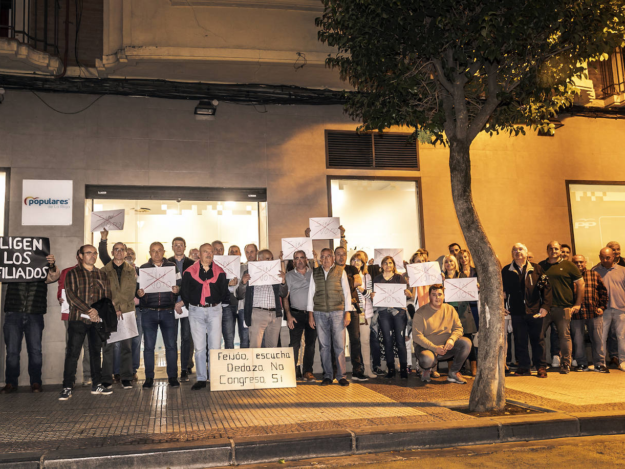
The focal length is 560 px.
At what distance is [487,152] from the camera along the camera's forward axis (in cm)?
1296

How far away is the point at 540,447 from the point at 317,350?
228 inches

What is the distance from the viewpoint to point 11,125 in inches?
413

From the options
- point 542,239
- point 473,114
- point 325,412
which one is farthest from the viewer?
point 542,239

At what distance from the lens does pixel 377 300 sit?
32.3 ft

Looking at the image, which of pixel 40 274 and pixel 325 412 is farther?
pixel 40 274

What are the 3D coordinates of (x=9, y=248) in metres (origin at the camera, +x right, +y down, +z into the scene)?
(-4.97, 0.22, 9.11)

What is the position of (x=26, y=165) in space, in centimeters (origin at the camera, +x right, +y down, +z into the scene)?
(-538, -131, 1047)

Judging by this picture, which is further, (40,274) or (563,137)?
(563,137)

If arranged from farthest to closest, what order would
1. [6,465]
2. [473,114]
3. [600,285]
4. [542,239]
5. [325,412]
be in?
[542,239] > [600,285] > [473,114] > [325,412] > [6,465]

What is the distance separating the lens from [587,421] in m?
6.45

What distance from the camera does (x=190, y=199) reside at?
1134cm

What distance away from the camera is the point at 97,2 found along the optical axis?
1128 centimetres

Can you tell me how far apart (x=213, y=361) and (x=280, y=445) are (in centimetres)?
324

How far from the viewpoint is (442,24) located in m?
6.88

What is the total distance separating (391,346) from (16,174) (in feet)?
25.0

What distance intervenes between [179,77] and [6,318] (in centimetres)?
551

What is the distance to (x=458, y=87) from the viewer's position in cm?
762

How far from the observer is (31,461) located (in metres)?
5.12

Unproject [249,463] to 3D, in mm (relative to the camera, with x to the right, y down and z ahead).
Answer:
(-621, 2239, 5467)

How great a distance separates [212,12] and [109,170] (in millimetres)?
3641

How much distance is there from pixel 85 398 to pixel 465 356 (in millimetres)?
5985
